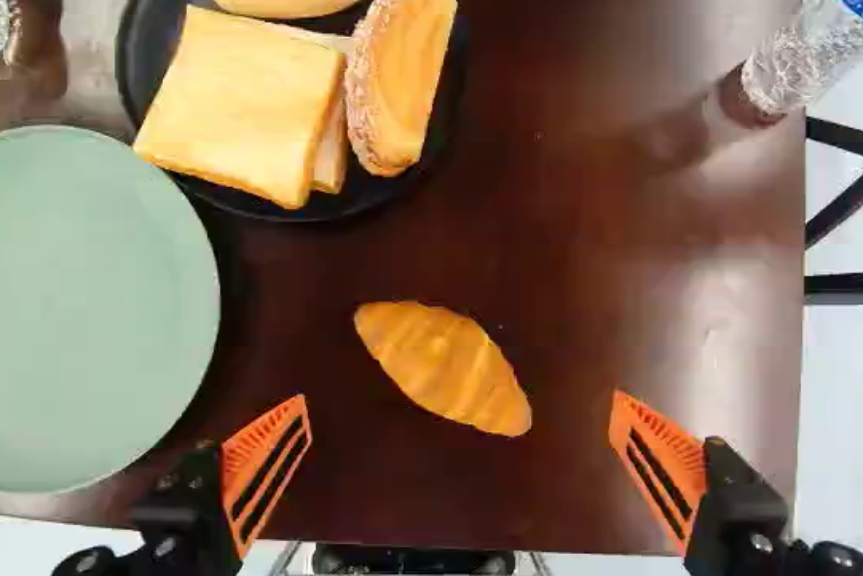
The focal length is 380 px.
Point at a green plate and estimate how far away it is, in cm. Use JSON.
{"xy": [70, 313], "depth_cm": 26.9}
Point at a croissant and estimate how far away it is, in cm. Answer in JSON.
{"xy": [444, 366], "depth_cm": 24.6}
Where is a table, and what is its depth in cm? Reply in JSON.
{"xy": [635, 7], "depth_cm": 31.4}
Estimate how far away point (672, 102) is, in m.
0.312
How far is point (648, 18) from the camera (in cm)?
31.5
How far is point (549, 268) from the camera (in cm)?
29.9
